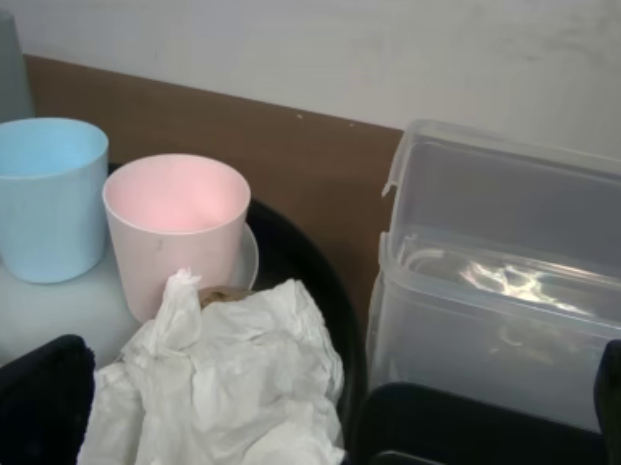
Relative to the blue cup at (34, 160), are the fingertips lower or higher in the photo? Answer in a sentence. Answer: In the photo, the fingertips appear lower than the blue cup at (34, 160).
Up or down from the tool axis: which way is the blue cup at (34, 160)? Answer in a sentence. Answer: Move down.
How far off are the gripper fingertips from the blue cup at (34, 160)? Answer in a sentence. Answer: Distance is 31.9 cm.
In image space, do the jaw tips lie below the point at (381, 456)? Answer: No.
